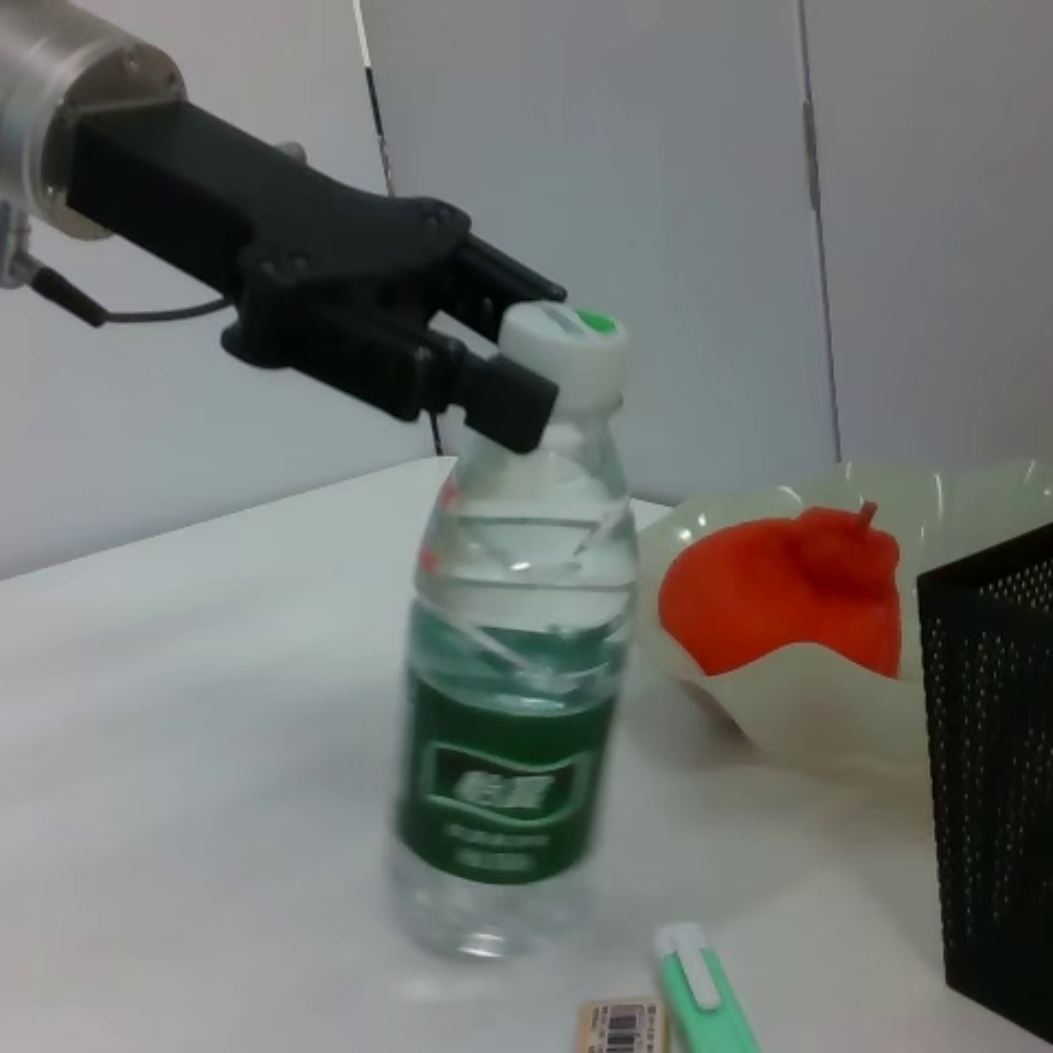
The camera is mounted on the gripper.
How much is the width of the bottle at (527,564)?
2.2 in
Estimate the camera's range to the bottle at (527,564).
12.7 in
